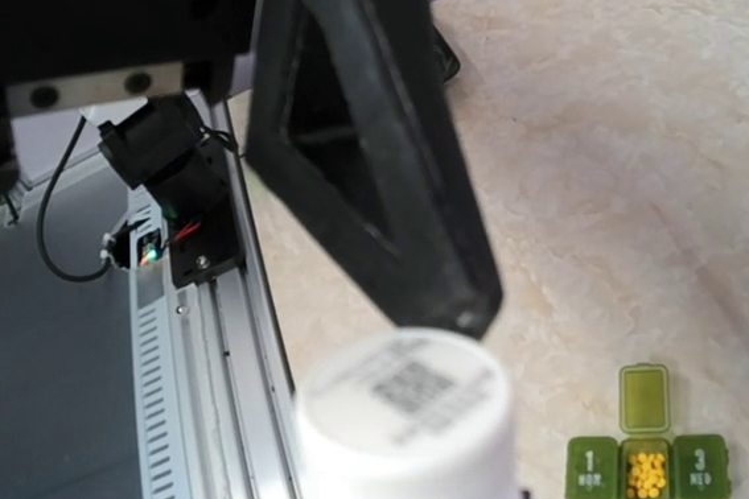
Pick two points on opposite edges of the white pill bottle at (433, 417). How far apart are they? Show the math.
True size ≈ 2.4 cm
Endpoints: (296, 417), (513, 417)
Size in the image = 513 - 296 = 217 px
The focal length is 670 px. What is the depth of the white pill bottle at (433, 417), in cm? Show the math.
Depth = focal length · true size / size in the image = 670 · 2.4 / 217 = 7.4 cm
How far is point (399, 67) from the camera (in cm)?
8.8
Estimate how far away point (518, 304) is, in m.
0.466
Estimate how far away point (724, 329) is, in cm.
40.1
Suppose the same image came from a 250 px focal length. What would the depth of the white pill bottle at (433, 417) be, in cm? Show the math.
Depth = focal length · true size / size in the image = 250 · 2.4 / 217 = 2.8 cm
